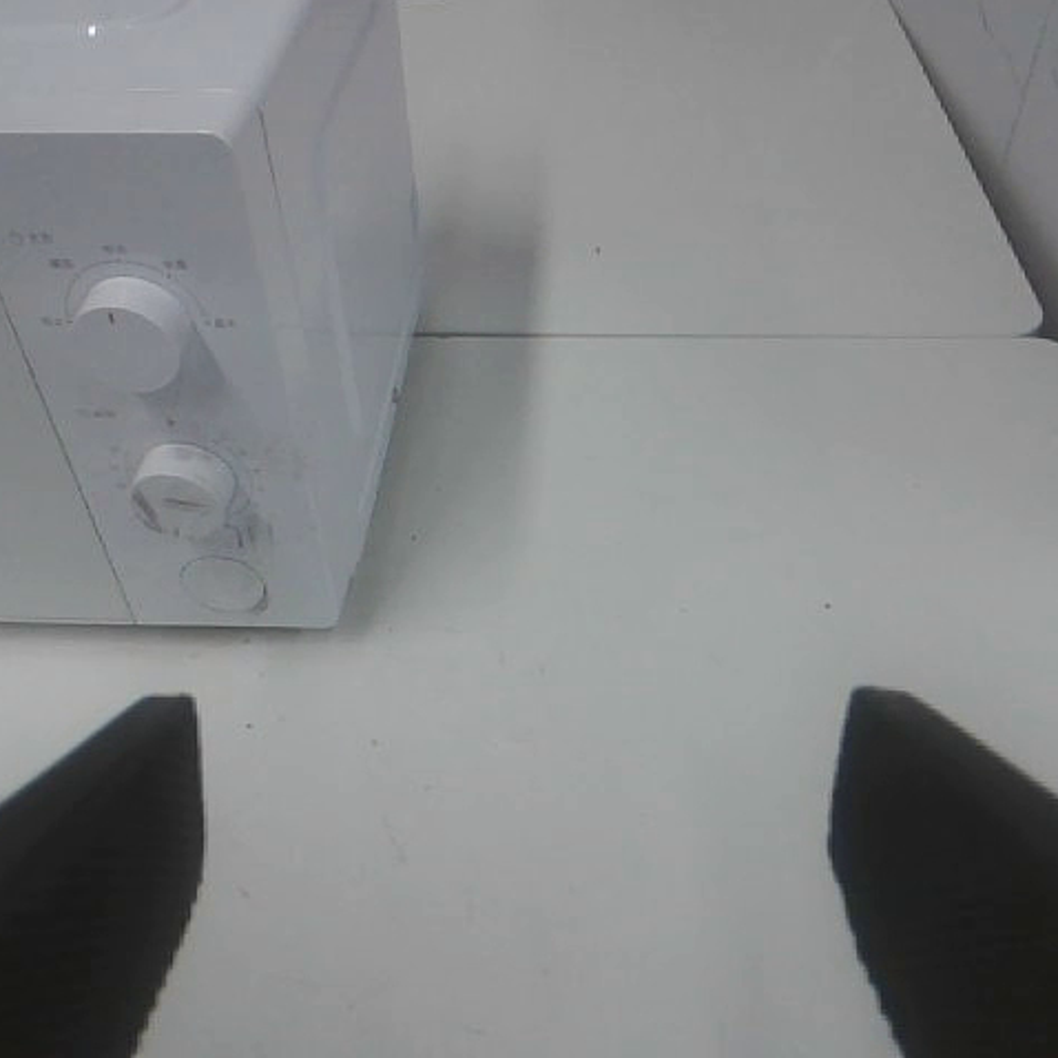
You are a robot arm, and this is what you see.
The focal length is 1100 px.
Quick one: is the round button located at (222, 583) under 0.08 metres wide?
Yep

How far away does the round button located at (222, 583) sit from the point where this was shot (m)?
0.481 metres

